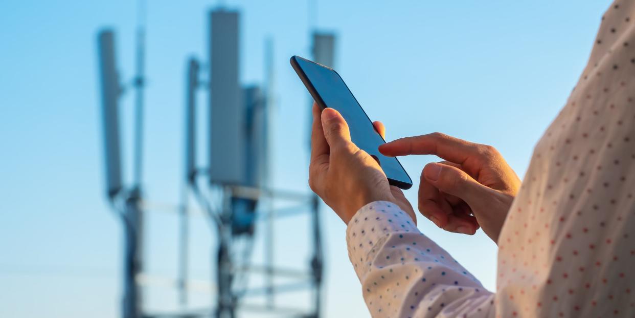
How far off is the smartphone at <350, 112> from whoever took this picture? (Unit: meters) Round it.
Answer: 1.03 m
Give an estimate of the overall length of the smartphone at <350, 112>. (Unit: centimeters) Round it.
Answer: 15 cm
